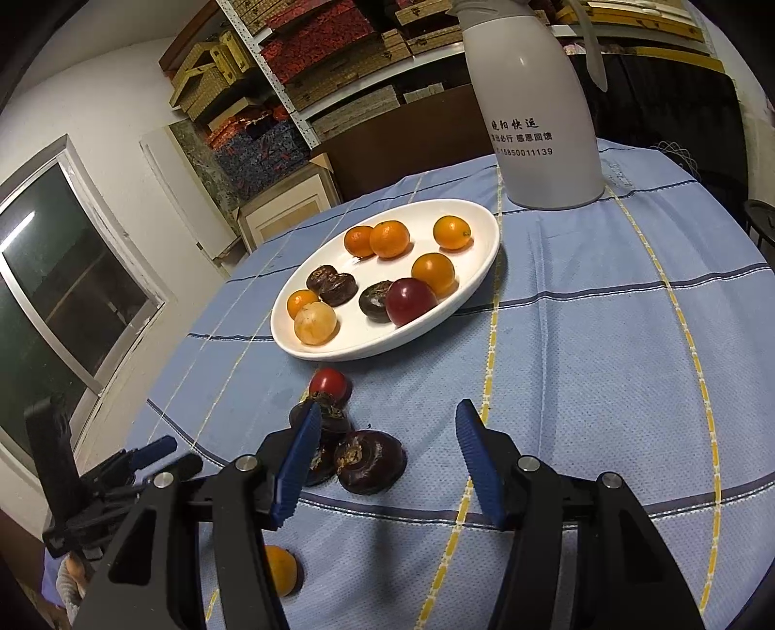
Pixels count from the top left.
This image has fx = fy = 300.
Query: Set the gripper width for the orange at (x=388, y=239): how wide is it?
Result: ~46 mm
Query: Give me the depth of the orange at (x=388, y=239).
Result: ~323 mm
